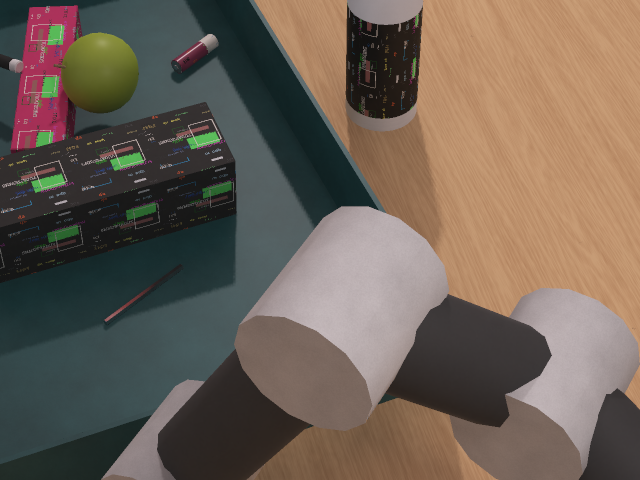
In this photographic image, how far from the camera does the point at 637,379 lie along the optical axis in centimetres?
108.9

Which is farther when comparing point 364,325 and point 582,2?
point 582,2

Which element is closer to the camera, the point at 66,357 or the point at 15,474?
the point at 15,474

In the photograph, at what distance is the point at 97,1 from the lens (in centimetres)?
140.5

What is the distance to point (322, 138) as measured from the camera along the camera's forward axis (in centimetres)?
119.5

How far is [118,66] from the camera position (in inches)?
47.98

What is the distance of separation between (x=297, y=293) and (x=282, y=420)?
0.10m

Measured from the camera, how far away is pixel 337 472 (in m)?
1.03

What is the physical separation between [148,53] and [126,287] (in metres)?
0.29

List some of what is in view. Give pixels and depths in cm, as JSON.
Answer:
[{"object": "box", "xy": [43, 80], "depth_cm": 126.5}]

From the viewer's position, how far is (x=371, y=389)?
0.66 metres

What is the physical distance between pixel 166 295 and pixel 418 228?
21.7 cm

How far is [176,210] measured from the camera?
3.845ft

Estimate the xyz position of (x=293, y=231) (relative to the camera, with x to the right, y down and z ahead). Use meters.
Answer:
(-0.022, -0.007, 1.192)

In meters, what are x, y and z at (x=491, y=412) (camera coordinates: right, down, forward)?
(0.086, 0.086, 0.723)

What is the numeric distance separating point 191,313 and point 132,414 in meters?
0.10

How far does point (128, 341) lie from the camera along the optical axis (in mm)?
1112

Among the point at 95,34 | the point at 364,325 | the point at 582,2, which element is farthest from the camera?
the point at 582,2
